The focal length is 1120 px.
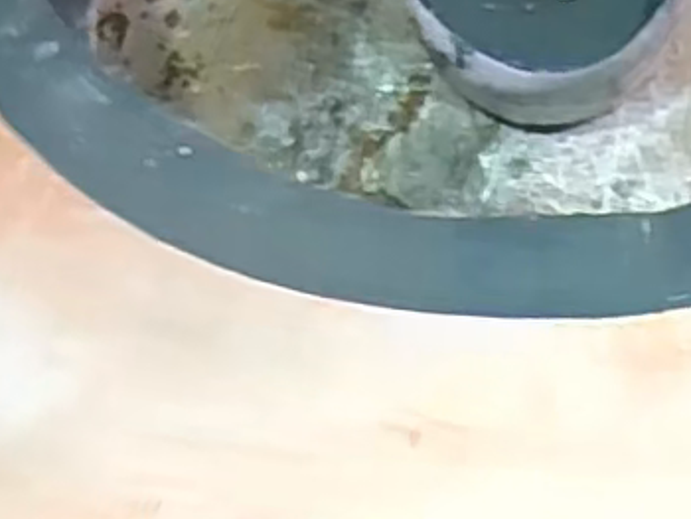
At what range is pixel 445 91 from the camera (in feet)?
2.429

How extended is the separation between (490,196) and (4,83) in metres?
0.284

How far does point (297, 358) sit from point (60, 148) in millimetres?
157

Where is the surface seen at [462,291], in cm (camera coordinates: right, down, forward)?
(5.3, 1.4, 50.3)

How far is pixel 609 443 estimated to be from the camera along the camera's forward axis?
0.455m

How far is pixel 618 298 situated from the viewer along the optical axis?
483 millimetres

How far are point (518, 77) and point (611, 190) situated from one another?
4.04 inches

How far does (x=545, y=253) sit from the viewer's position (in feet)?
1.639

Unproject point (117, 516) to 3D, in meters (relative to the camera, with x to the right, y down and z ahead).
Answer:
(-0.094, 0.108, 0.484)

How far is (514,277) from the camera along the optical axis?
19.67 inches

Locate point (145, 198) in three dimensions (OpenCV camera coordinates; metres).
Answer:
(-0.090, -0.027, 0.543)

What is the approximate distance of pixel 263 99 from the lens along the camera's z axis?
76.7 centimetres

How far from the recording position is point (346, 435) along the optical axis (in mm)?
478

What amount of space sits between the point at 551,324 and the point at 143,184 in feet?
0.665

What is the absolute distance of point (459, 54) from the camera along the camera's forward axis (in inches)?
26.37

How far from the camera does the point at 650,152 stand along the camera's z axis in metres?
0.699
